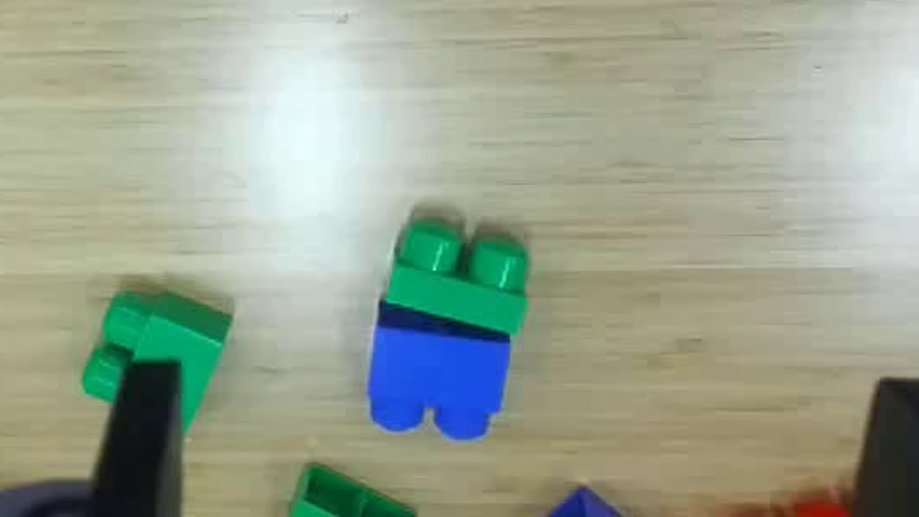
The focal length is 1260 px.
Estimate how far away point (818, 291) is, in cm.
59.0
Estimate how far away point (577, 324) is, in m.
0.61
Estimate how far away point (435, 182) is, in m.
0.59
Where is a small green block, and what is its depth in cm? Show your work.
Location: (452, 279)
Endpoints: (396, 258), (522, 290)
Size in the image = sqrt((522 - 396)^2 + (290 - 258)^2) = 130 px
Actual size ≈ 6.0 cm
Distance = focal length * actual size / size in the image = 1260 * 6.0 / 130 = 58.2 cm
